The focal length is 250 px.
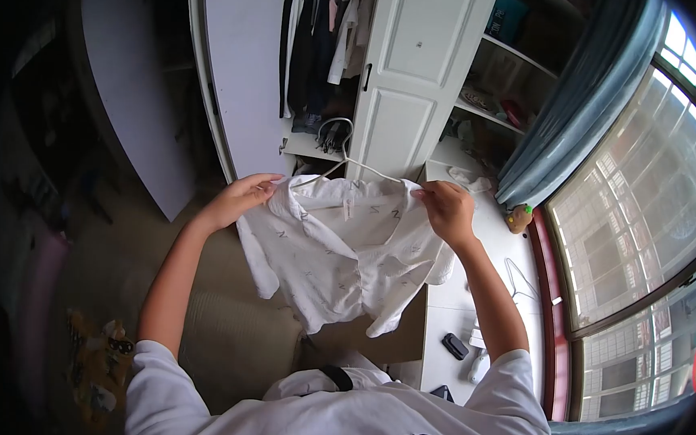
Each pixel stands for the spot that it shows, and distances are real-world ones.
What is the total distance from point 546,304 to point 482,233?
0.49 metres

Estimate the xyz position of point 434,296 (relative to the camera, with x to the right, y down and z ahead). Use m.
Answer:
(0.311, 0.285, 0.823)

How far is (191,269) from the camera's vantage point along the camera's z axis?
30.3cm

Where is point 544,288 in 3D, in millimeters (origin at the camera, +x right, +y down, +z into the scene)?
(905, 324, 838)

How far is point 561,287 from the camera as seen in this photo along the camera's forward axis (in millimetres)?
803

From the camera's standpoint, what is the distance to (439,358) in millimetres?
694

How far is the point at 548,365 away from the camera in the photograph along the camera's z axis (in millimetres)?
630

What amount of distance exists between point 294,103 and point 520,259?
1353 millimetres

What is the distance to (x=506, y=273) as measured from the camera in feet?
3.09

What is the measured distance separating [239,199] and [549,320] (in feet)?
3.94

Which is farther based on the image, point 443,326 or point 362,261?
point 443,326

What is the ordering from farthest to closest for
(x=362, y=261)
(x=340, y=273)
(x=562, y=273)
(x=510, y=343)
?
(x=562, y=273) → (x=340, y=273) → (x=362, y=261) → (x=510, y=343)

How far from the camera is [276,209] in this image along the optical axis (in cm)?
38.7

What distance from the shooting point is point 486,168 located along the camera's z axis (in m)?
1.27

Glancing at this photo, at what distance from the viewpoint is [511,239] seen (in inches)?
41.33

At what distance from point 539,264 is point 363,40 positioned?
1334 millimetres

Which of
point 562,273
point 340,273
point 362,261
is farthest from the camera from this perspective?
point 562,273

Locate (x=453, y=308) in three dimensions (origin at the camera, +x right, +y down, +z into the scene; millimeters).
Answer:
(379, 330, 795)

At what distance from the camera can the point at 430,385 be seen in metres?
0.65

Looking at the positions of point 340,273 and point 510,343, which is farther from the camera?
point 340,273

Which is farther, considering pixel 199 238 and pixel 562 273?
pixel 562 273

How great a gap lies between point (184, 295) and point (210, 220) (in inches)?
4.71

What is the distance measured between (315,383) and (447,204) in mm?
408
